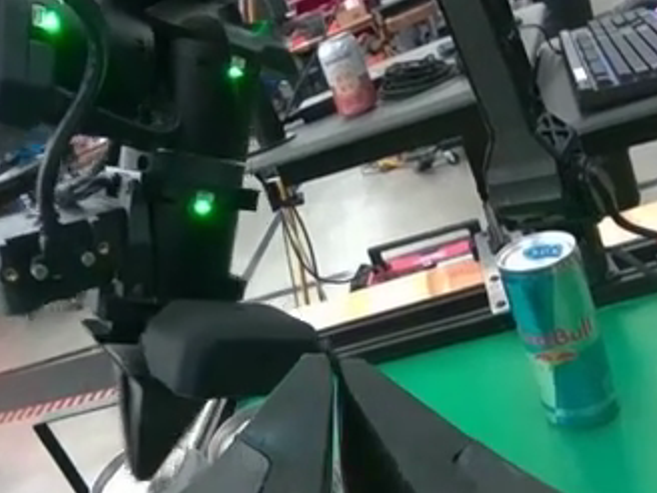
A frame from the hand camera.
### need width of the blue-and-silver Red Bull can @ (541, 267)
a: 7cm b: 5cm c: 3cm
b

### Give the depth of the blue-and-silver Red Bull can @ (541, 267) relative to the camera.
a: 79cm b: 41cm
b

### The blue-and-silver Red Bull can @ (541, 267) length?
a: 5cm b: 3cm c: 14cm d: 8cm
c

